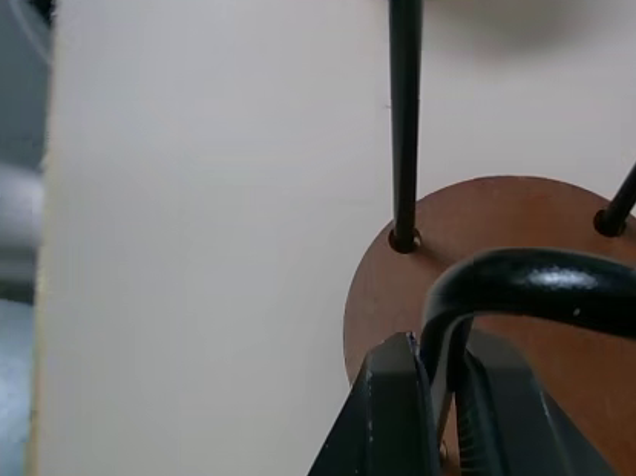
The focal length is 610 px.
If you stretched a string from the surface at (497, 274) straight to the surface at (474, 378), how long would it be?
2.1 centimeters
Could you estimate how far the surface at (383, 430) is from the camera?
A. 4.2 centimeters
B. 6.8 centimeters
B
Depth of the surface at (474, 378) from the viewer?
A. 7.5 centimeters
B. 1.5 centimeters
C. 4.4 centimeters
D. 2.6 centimeters
A
Looking at this photo, what's the depth of the surface at (469, 314)?
A. 6.5 centimeters
B. 10.6 centimeters
C. 2.5 centimeters
D. 4.0 centimeters
A
Give me the range from the camera to the surface at (497, 274).
A. 2.8 centimeters
B. 6.0 centimeters
C. 0.6 centimeters
D. 1.3 centimeters
B
Please tell me the depth of the surface at (363, 302) as seen from the camera.
A. 17.0 centimeters
B. 36.5 centimeters
A
